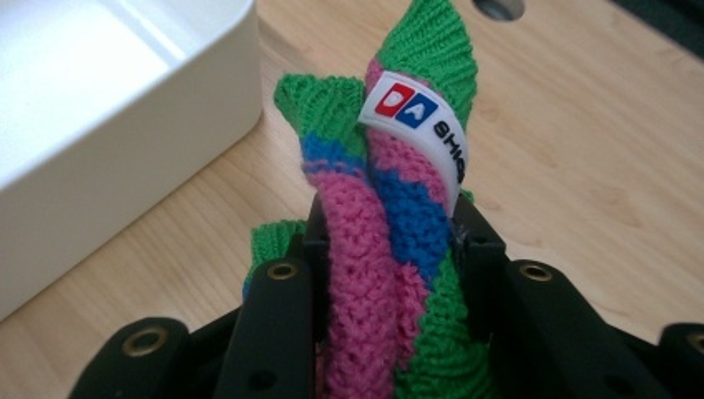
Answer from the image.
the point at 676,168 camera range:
26.7 cm.
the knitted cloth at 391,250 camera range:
7.7 cm.
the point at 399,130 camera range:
8.4 cm.
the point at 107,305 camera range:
18.7 cm.
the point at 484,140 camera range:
25.5 cm.
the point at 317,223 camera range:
8.1 cm.
